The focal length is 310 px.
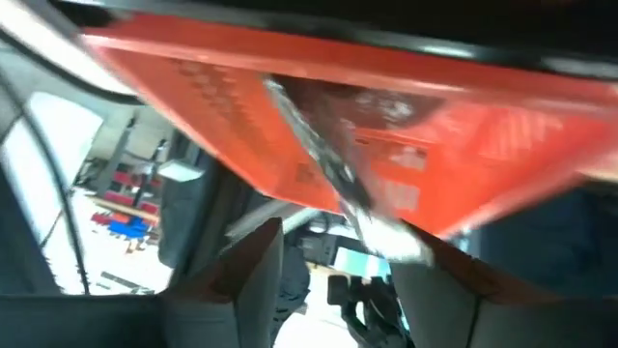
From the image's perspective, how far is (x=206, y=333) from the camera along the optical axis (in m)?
0.04

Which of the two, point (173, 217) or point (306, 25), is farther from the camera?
point (173, 217)

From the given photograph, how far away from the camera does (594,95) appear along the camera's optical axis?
0.05 metres

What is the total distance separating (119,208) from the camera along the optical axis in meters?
2.96

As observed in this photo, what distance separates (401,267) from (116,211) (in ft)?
11.34

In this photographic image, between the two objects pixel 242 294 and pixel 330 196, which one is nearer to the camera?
pixel 242 294

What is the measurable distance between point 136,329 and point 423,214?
15.7 cm

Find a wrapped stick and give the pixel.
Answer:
[333,168]

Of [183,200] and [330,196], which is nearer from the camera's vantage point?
[330,196]

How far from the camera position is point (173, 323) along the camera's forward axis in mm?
35

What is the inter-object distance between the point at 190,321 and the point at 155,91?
0.08m

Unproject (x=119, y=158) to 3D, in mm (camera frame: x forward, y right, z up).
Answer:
(2868, -1771, 176)

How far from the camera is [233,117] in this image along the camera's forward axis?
0.464 ft

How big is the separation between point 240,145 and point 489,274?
0.416 ft

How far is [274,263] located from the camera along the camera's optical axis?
0.09 metres

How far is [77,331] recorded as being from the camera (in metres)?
0.04

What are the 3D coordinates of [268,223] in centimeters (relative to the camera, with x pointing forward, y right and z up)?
(9.9, -1.3, -1.5)

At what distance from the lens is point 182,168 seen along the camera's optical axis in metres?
0.94
